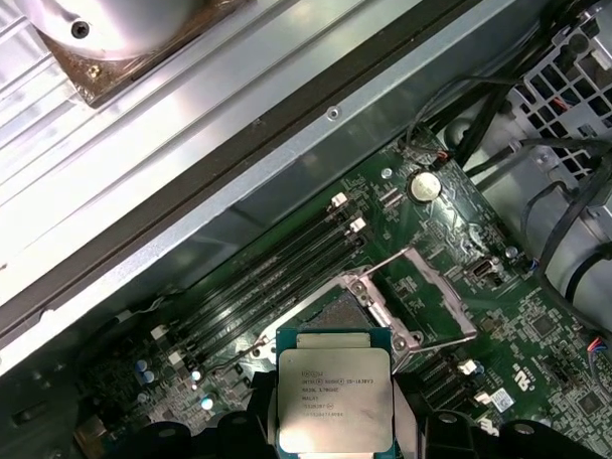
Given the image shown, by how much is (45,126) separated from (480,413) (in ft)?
1.248

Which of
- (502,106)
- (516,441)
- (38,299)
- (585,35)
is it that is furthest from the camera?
(502,106)

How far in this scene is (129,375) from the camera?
0.906ft

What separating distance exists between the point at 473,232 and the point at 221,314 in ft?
0.600

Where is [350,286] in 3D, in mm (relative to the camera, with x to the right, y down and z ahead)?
(30, 38, 269)

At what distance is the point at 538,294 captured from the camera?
0.267 meters

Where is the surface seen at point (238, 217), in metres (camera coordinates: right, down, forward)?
(-0.034, -0.006, 0.200)

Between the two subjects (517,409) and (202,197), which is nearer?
(202,197)

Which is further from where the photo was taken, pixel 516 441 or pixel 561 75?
pixel 561 75

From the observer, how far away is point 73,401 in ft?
0.753

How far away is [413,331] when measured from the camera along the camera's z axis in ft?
0.878

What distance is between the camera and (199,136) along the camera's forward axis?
0.303 metres

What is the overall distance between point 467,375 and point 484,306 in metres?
0.048

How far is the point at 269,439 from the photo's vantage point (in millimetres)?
121

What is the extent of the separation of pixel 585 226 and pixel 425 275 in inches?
5.91

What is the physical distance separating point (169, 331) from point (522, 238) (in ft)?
0.833

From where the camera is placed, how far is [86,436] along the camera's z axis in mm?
249

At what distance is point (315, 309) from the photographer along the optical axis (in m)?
0.272

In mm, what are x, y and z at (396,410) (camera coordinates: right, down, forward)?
(31, 63, 137)

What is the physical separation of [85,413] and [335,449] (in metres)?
0.192

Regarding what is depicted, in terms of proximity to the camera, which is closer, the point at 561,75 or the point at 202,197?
the point at 202,197

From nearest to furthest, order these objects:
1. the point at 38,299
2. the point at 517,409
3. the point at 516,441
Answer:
1. the point at 516,441
2. the point at 38,299
3. the point at 517,409

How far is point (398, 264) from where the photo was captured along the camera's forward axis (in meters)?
0.273
